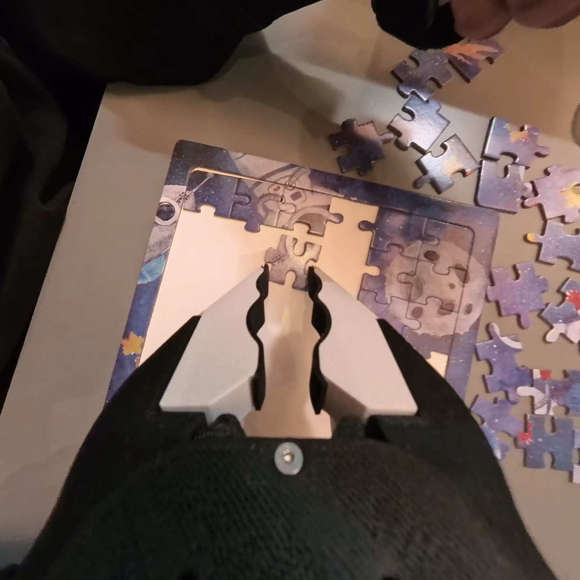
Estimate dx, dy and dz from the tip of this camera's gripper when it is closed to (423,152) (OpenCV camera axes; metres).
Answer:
(0.088, -0.076, 0.008)

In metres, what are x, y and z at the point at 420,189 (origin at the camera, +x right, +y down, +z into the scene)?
(0.085, -0.066, 0.160)

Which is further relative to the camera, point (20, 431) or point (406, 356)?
point (20, 431)

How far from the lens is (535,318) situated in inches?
6.05

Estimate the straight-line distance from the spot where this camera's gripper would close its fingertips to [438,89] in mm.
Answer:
156

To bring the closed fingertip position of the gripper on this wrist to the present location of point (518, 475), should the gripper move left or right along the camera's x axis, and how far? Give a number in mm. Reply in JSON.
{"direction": "right", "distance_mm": 138}

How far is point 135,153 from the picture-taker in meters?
0.163

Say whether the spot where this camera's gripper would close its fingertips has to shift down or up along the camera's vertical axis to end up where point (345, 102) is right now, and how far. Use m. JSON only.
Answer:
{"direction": "up", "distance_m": 0.111}

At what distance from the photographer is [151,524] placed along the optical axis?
41 mm

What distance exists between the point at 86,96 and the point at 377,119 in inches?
8.10

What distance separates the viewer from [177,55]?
0.147 m

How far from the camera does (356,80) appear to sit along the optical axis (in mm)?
164

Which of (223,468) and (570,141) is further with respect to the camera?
(570,141)

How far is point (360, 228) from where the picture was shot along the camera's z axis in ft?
0.519

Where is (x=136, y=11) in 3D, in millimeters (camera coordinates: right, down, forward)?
(-81, -148, 130)

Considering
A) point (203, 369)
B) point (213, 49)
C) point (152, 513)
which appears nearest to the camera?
point (152, 513)

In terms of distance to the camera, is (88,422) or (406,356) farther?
(88,422)

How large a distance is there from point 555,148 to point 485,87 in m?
0.061

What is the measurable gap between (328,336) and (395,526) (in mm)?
49

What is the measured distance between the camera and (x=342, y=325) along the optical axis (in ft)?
0.296

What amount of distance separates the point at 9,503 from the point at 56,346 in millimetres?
98

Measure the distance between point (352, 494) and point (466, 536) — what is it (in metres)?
0.019

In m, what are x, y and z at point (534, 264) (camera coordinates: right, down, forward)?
(0.157, -0.016, 0.156)

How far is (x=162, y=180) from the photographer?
162 mm

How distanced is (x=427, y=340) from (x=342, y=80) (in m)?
0.181

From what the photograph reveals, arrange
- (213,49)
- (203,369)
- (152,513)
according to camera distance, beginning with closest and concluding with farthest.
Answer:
(152,513) → (203,369) → (213,49)

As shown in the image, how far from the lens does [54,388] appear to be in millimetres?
154
